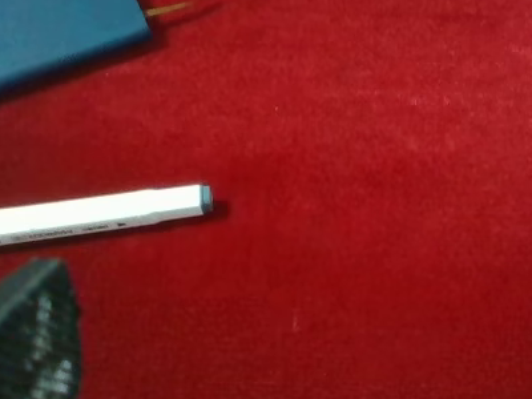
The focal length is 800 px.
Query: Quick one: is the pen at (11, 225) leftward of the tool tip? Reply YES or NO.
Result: YES
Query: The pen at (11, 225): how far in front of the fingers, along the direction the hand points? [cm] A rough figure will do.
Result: 25 cm
